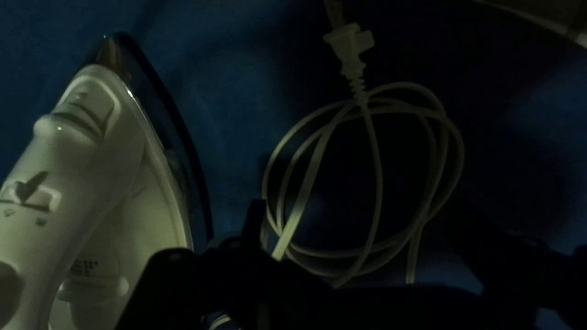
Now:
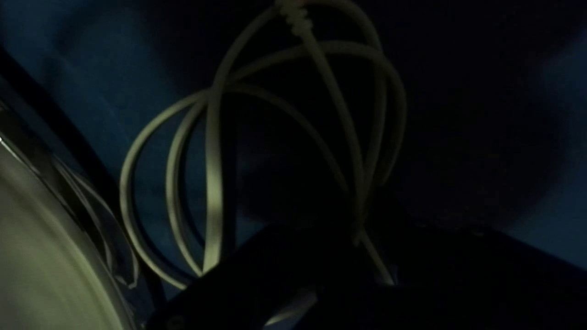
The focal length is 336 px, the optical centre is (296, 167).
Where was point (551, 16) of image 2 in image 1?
[519, 110]
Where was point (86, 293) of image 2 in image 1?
[175, 247]
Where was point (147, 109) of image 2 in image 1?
[241, 128]
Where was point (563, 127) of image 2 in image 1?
[526, 187]
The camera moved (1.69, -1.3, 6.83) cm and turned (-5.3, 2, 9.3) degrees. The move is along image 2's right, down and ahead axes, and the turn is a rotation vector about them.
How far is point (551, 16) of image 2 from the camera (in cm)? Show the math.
Match in image 1: (519, 110)
Lens distortion: small
Without the rotation = (519, 110) rotated by (5.3, -2, -9.3) degrees = (493, 44)
Parallax in x = 493 - 551 = -58 px
Pixels from centre = 493 - 296 = 197 px
Depth = (focal length · move right - pixels from centre · move ahead) / parallax = (336 · 1.69 - 197 · 6.83) / (-58) = (567.84 - 1345.51) / (-58) = -777.67 / (-58) = 13.4 cm
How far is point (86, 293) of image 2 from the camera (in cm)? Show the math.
Match in image 1: (175, 247)
Lens distortion: small
Without the rotation = (175, 247) rotated by (5.3, -2, -9.3) degrees = (176, 235)
Parallax in x = 176 - 86 = 90 px
Pixels from centre = 176 - 296 = -120 px
Depth = (focal length · move right - pixels from centre · move ahead) / parallax = (336 · 1.69 - (-120) · 6.83) / 90 = (567.84 - (-819.6)) / 90 = 1387.44 / 90 = 15.4 cm
